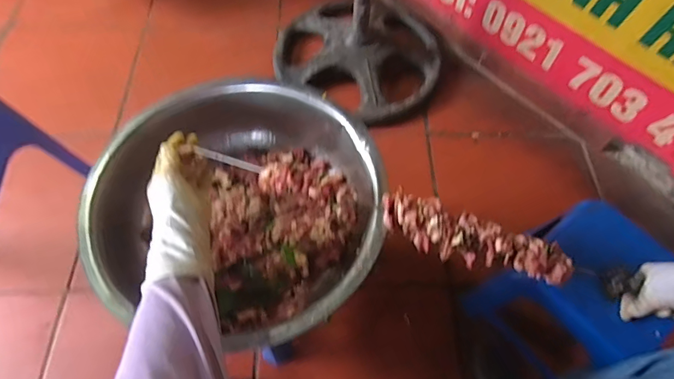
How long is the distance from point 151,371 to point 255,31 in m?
1.212

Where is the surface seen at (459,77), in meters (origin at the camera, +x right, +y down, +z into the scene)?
(0.354, -0.322, 1.215)

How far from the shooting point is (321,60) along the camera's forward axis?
1151 millimetres

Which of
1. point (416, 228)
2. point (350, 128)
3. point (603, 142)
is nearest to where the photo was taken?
point (416, 228)

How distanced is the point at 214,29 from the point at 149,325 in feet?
3.872

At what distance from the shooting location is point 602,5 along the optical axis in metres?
0.892

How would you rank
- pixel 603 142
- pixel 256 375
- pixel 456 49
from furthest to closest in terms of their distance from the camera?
pixel 456 49 > pixel 603 142 > pixel 256 375

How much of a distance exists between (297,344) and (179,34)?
100.6 centimetres

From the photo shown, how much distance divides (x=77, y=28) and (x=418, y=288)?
130.1 centimetres

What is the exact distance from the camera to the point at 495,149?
110.8 centimetres

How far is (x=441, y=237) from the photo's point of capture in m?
0.551

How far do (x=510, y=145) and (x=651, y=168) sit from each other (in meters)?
0.333

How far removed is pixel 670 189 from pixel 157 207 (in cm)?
116.5

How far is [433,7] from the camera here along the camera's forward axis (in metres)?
1.234

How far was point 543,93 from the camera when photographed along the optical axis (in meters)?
1.126

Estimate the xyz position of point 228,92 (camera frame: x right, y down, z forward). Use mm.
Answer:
(-171, -153, 663)

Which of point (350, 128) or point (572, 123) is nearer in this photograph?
point (350, 128)

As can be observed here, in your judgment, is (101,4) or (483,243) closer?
(483,243)

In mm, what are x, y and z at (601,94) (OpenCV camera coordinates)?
(632, -228, 1009)

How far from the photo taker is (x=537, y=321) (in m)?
0.807

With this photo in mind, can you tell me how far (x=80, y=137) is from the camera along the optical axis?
122.7 cm

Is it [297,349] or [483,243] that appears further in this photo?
[297,349]

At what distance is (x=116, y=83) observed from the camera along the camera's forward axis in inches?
52.53
